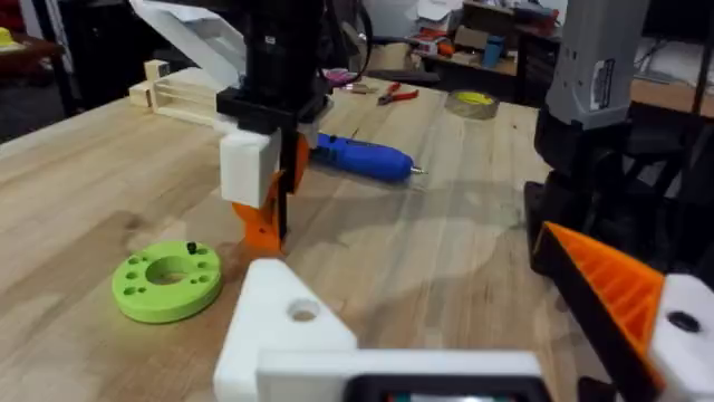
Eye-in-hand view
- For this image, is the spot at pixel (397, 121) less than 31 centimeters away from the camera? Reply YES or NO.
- NO
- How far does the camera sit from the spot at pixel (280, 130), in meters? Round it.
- roughly 0.33 meters
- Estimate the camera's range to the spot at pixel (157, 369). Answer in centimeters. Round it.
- roughly 30 centimeters
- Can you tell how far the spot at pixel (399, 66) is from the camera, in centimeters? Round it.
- roughly 153 centimeters
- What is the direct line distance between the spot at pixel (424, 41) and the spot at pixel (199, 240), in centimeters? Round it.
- roughly 174 centimeters
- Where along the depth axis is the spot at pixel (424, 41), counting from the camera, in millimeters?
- roughly 1888 millimeters
